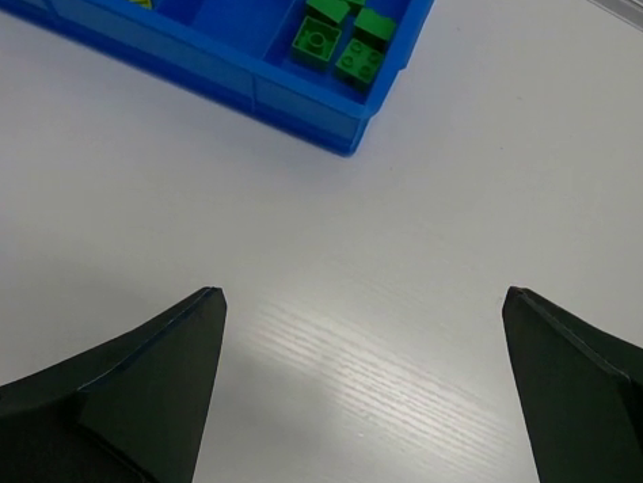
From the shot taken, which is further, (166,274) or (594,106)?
(594,106)

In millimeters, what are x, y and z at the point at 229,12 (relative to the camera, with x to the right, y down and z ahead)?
(-76, -192, 448)

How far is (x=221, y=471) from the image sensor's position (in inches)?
14.81

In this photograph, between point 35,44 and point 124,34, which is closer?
point 124,34

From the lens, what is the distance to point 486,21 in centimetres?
47.6

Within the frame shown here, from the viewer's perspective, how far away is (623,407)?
0.076 metres

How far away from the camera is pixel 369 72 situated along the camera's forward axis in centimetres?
42.3

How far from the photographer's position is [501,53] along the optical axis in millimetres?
470

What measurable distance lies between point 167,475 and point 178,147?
0.345 m

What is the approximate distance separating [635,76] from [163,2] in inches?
16.74

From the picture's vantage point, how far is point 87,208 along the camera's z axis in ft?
1.339

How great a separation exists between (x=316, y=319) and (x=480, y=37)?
296 millimetres

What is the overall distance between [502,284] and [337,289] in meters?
0.135

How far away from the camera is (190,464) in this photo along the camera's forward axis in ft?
0.412

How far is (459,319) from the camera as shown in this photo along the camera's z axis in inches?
16.23

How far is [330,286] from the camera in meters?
0.410

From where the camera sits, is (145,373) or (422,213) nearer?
(145,373)

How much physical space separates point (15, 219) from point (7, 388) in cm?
36.3

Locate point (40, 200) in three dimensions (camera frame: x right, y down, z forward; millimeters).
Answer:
(-204, -31, 407)

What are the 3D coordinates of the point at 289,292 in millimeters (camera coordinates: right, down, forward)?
(-23, 38, 406)

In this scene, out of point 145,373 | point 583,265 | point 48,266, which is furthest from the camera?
point 583,265

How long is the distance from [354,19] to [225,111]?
0.138 metres

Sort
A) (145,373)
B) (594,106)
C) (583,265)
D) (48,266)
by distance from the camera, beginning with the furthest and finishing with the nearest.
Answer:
(594,106) → (583,265) → (48,266) → (145,373)
